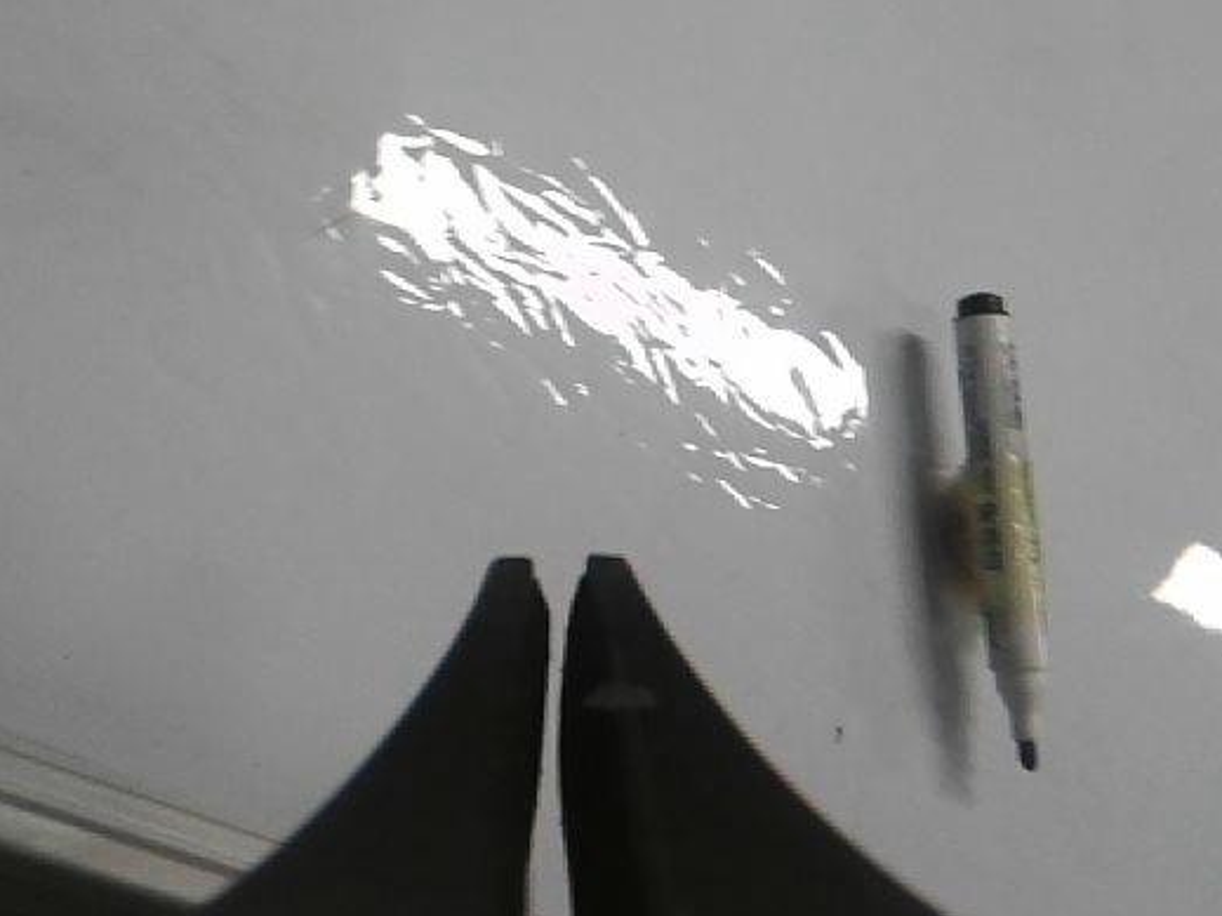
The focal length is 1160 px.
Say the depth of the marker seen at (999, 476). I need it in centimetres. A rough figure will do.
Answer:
33
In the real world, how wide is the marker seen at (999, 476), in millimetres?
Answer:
16
